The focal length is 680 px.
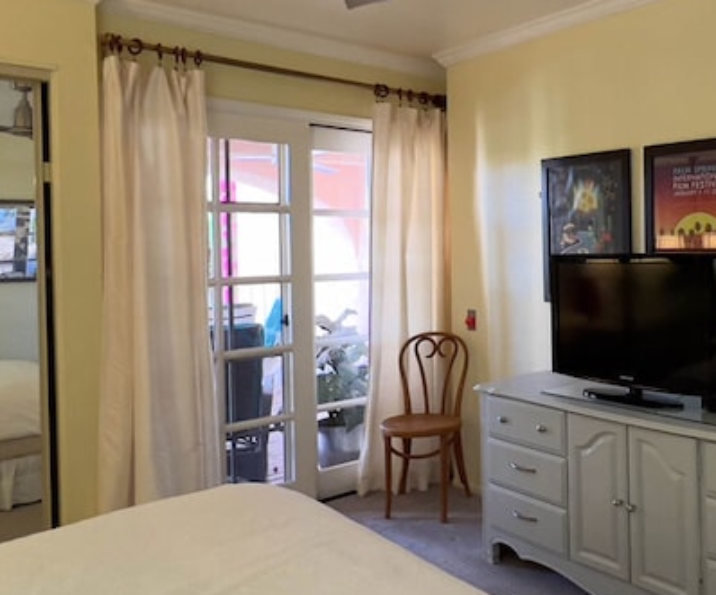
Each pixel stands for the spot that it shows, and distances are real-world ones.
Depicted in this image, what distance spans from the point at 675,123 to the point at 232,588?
8.34 feet

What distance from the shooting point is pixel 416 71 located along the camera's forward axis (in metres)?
4.18

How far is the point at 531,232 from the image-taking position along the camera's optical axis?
361 centimetres

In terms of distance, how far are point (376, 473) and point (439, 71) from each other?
2525 millimetres

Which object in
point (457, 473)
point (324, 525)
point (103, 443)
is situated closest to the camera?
point (324, 525)

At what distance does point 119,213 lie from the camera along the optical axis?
3.19m

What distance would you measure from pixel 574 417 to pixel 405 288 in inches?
62.2

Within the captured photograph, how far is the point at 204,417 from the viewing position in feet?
11.2

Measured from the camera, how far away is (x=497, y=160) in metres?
3.79

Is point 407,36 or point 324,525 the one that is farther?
point 407,36

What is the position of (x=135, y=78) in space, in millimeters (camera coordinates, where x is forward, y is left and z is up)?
(3244, 1008, 1014)

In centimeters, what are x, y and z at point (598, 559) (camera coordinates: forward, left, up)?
(270, -97, -105)

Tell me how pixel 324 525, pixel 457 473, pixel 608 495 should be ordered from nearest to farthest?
pixel 324 525 → pixel 608 495 → pixel 457 473

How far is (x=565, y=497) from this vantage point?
2.82m

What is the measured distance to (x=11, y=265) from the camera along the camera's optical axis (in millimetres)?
3138

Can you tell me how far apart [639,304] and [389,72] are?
222 cm

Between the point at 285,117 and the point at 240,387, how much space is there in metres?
1.48

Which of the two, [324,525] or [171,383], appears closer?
[324,525]

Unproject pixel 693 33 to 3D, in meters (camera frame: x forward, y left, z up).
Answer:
(2.75, -1.45, 1.15)

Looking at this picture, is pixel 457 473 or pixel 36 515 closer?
pixel 36 515

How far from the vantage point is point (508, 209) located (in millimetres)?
3743

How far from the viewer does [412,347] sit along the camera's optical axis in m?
4.13

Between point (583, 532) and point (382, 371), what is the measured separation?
1610mm
